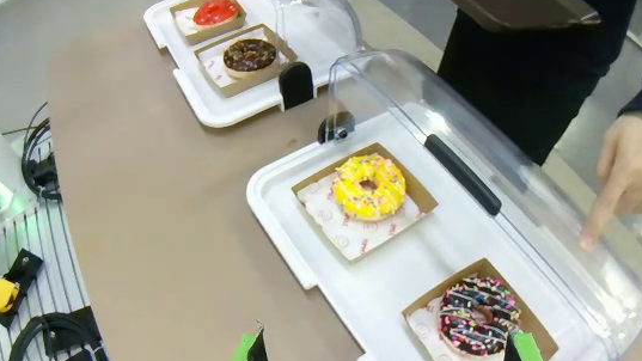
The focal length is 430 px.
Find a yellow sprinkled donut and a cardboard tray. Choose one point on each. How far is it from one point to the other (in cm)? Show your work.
Yellow sprinkled donut: at (370, 184), depth ≈ 56.1 cm
Cardboard tray: at (481, 268), depth ≈ 51.6 cm
Gap in the image plane ≈ 17.1 cm
Depth gap = 56.1 − 51.6 = 4.5 cm
Distance = √(gap in the image plane² + depth gap²) = √(17.1² + 4.5²) = 17.7 cm
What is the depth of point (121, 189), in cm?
56.1
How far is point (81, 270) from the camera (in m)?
0.491
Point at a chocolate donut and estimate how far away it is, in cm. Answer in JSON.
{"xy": [478, 316], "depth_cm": 48.3}
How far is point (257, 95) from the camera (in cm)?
65.6
